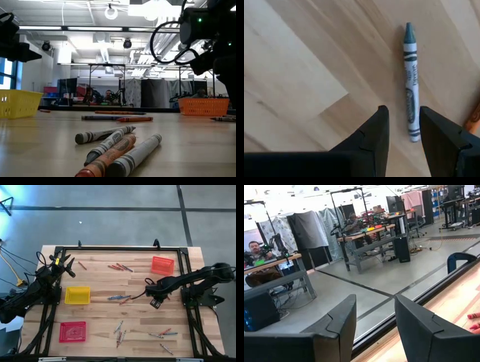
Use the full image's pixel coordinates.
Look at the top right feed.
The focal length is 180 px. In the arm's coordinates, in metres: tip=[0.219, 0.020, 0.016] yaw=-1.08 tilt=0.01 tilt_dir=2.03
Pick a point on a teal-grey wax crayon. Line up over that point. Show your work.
Teal-grey wax crayon: at (411, 81)
Where the gripper would land: (404, 94)
Gap right in the image ≈ 0.004 m
Gap up in the image ≈ 0.012 m
Image right, in the arm's axes = (cos(yaw), sin(yaw)) = (cos(-1.08), sin(-1.08)) = (0.471, -0.882)
Image up, in the arm's axes = (-sin(yaw), cos(yaw)) = (0.882, 0.471)
Move = gap right × image right + gap up × image up = 0.004 × (0.471, -0.882) + 0.012 × (0.882, 0.471) = (0.012, 0.002) m
Target = tip + move = (0.219, 0.020) + (0.012, 0.002) = (0.231, 0.022) m
Length of the move = √(0.012² + 0.002²) = 0.012 m
Lined up already (within 0.02 m)? 0.012 < 0.02, so yes
